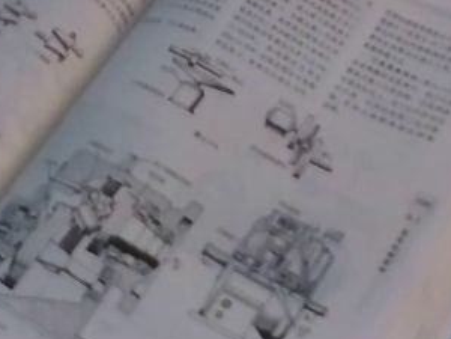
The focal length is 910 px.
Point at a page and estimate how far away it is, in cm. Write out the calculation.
Pixel: (190, 273)
Edges: (85, 92), (402, 298)
Size in pixels = sqrt((402 - 85)^2 + (298 - 92)^2) = 378 px
Real size: about 16.3 cm
Depth = focal length * real size / size in pixels = 910 * 16.3 / 378 = 39.2 cm
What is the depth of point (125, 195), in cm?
37.5
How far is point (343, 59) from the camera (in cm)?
39.9
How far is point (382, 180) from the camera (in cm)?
37.2
